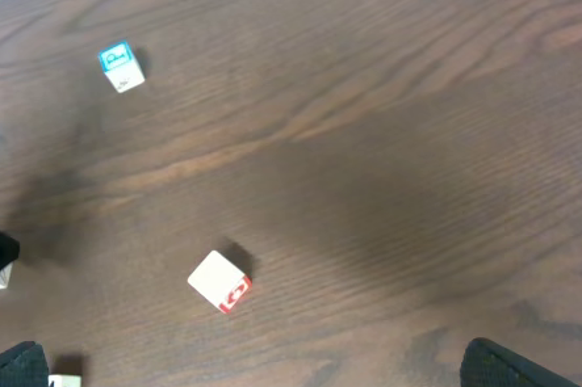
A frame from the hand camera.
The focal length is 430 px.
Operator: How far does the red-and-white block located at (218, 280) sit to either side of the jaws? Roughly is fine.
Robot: left 2 cm
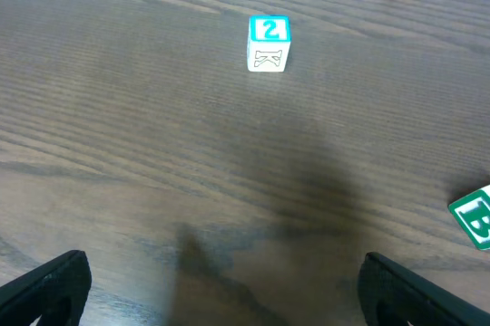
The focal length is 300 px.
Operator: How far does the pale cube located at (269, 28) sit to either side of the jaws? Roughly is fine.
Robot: right 4 cm
